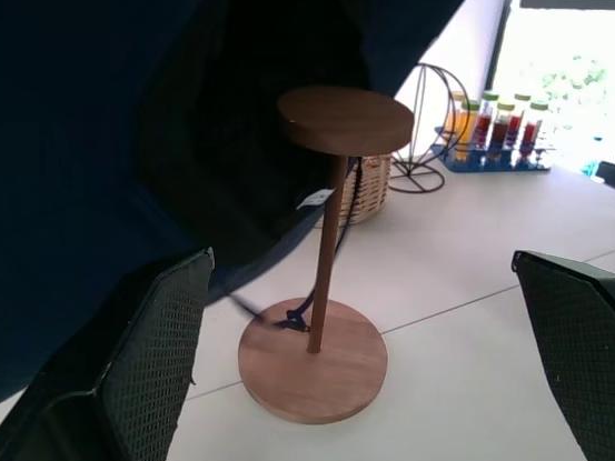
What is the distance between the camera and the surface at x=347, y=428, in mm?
361 mm.
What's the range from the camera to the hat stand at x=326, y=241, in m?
0.338 m.
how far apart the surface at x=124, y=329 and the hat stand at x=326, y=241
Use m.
0.275 m.
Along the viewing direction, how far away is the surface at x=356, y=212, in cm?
60.6 cm.
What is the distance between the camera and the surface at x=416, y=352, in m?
0.429 m.
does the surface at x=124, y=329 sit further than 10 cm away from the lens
No.
